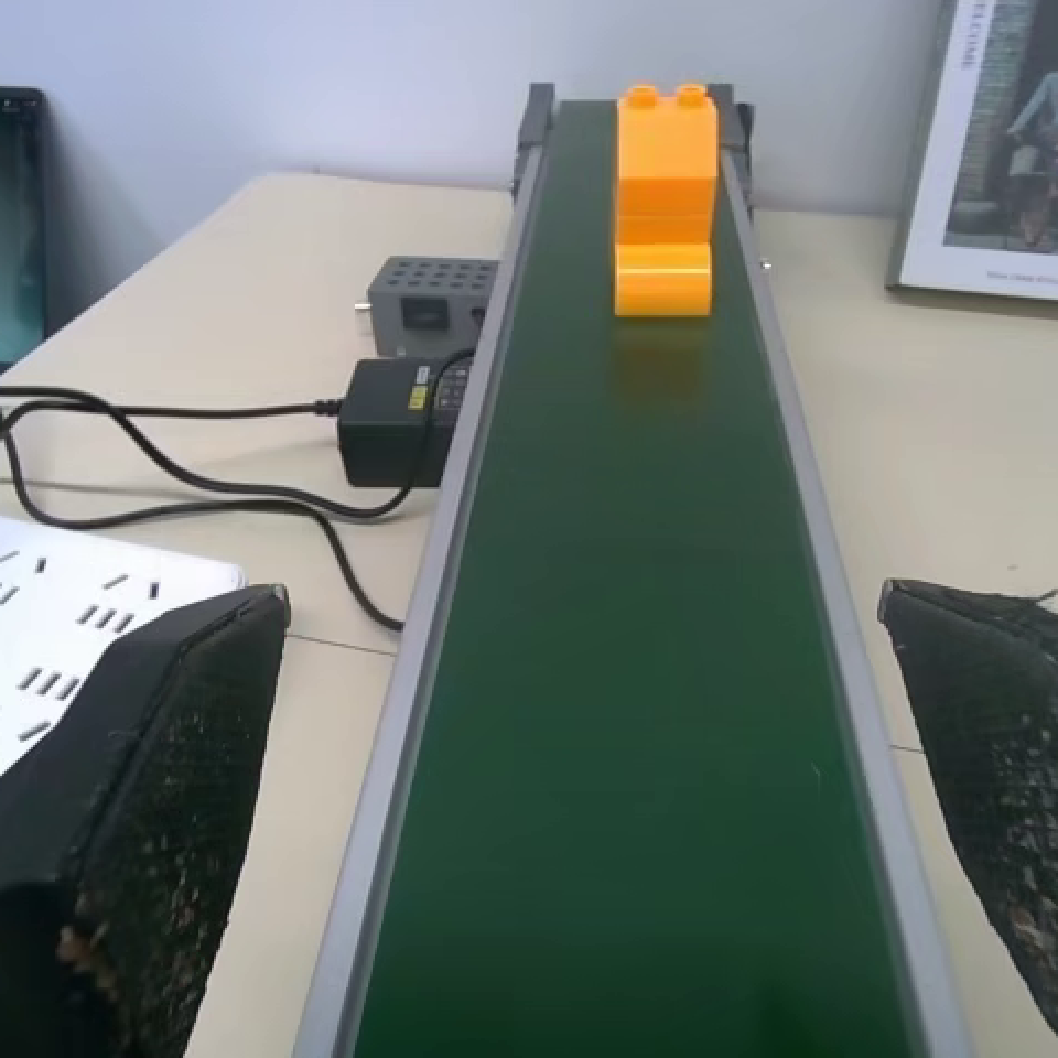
> Hey, how wide's the block at column 666, row 199 (millimetres)? No need to be exact. Don't use digits.
thirty-one millimetres
> I'm curious how long the block at column 666, row 199 is. In millimetres, please. No need to be exact. Don't use digits.
seventy-six millimetres
> I want the one farther from the camera, the block at column 666, row 199 or the conveyor at column 657, row 664.
the block
